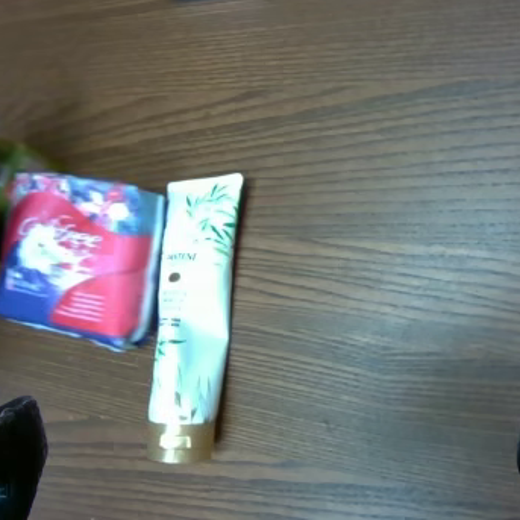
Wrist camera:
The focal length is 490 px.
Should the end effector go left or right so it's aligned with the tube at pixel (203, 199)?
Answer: Left.
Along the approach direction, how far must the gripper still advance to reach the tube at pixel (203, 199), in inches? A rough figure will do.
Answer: 11 in.
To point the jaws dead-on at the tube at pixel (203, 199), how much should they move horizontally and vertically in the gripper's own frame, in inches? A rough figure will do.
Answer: 2 in left; 2 in down.
